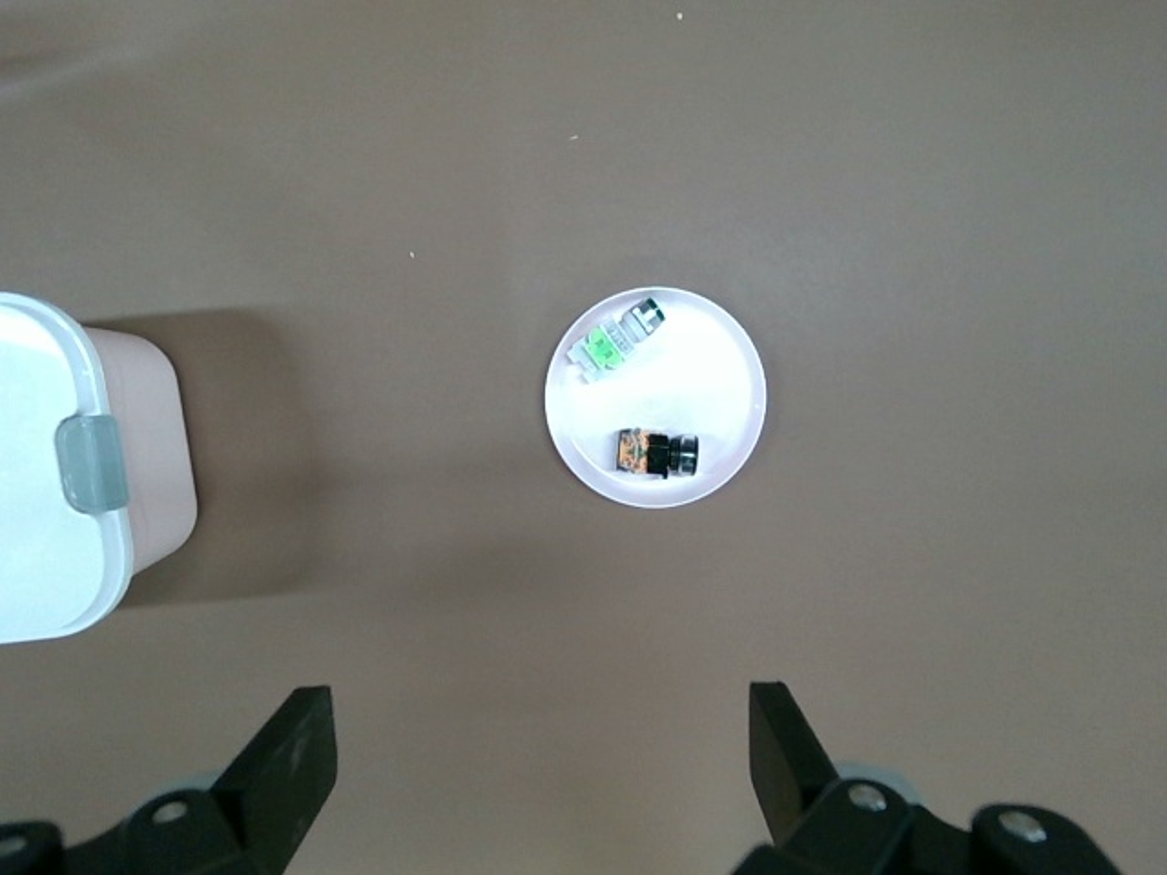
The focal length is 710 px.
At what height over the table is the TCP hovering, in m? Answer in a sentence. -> The drop is 0.451 m.
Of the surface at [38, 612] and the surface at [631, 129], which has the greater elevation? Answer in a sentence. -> It's the surface at [38, 612].
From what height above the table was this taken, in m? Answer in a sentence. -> The camera is at 0.607 m.
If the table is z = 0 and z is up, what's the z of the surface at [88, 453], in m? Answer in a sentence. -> Its height is 0.157 m.
